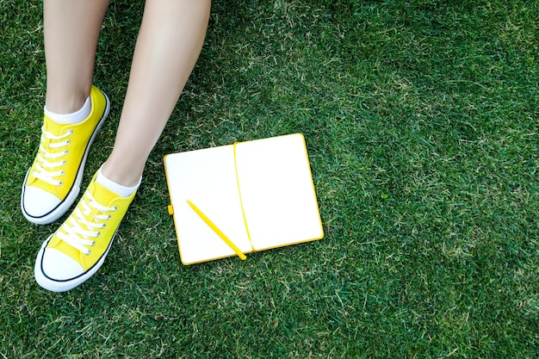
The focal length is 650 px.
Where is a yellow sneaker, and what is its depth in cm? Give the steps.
Position in the image: (60, 164)
Endpoints: (31, 220), (98, 89)
Apparent span = sqrt((98 - 31)^2 + (220 - 89)^2) = 147 px
True span ≈ 26.9 cm
Depth = focal length * true span / apparent span = 650 * 26.9 / 147 = 118.9 cm
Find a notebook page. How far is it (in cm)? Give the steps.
Position in the image: (210, 199)
Endpoints: (198, 150), (213, 258)
Apparent span = sqrt((213 - 198)^2 + (258 - 150)^2) = 109 px
True span ≈ 20.9 cm
Depth = focal length * true span / apparent span = 650 * 20.9 / 109 = 124.6 cm
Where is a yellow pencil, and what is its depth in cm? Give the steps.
Position in the image: (216, 230)
Endpoints: (187, 200), (245, 258)
Apparent span = sqrt((245 - 187)^2 + (258 - 200)^2) = 82 px
True span ≈ 15.6 cm
Depth = focal length * true span / apparent span = 650 * 15.6 / 82 = 123.7 cm
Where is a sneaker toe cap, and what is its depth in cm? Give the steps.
Position in the image: (59, 265)
Endpoints: (42, 258), (81, 274)
Apparent span = sqrt((81 - 42)^2 + (274 - 258)^2) = 42 px
True span ≈ 7.5 cm
Depth = focal length * true span / apparent span = 650 * 7.5 / 42 = 116.1 cm
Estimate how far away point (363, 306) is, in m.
1.237
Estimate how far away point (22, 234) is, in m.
1.218
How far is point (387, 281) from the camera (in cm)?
124.5
